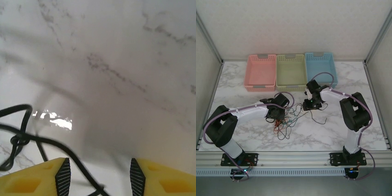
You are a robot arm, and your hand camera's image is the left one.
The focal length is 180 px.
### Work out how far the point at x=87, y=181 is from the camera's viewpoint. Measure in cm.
10.4cm

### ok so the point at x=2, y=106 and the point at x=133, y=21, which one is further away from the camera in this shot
the point at x=2, y=106

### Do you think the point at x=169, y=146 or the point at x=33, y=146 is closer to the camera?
the point at x=169, y=146

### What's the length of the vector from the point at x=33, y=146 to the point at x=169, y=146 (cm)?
7.5cm

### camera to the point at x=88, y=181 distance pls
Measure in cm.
10.4cm

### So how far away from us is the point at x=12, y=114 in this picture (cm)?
10.5cm

